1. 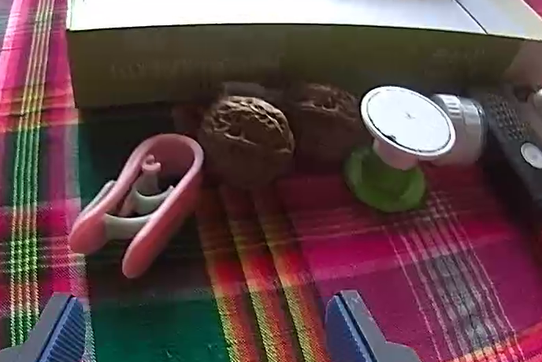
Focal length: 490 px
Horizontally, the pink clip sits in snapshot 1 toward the left.
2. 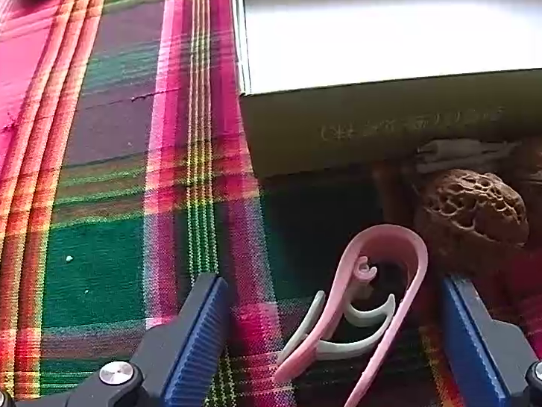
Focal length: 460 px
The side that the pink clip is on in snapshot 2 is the right.
